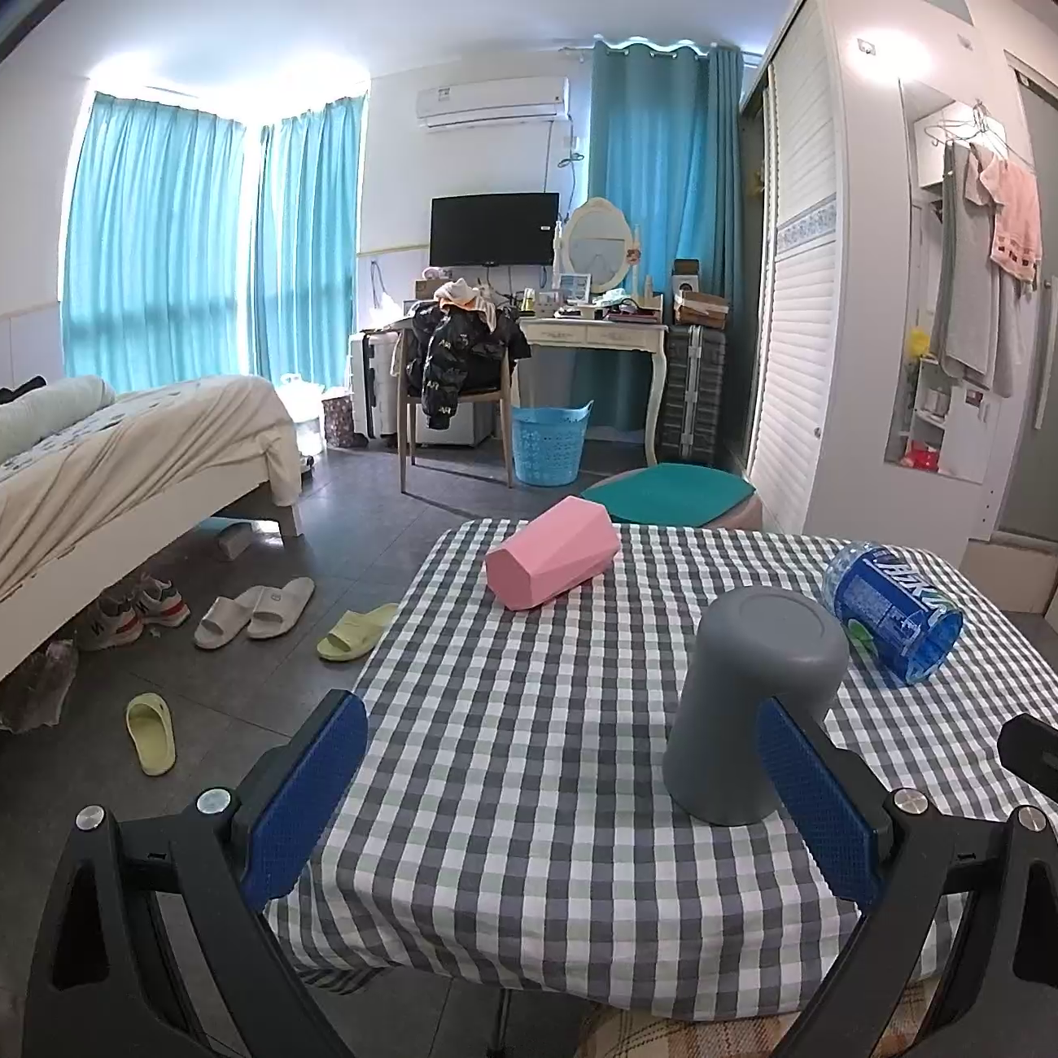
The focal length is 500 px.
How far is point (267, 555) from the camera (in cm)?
149.3
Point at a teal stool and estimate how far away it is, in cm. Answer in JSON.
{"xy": [669, 493], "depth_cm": 74.8}
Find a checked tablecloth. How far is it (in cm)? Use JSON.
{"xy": [539, 733], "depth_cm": 26.7}
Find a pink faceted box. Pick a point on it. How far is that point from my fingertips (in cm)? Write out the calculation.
Where the fingertips would meet: pixel (559, 689), depth ≈ 13.1 cm
Pink faceted box: pixel (551, 554), depth ≈ 36.2 cm
Ahead = object depth - fingertip depth = 36.2 - 13.1 = 23.1 cm
Right of the fingertips ≈ -0.6 cm
Down from the fingertips ≈ -3.8 cm
Distance = sqrt(ahead^2 + right^2 + down^2) = sqrt(23.1^2 + (-0.6)^2 + (-3.8)^2) = 23.4 cm
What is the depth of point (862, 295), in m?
0.964
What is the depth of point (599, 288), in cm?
235.6
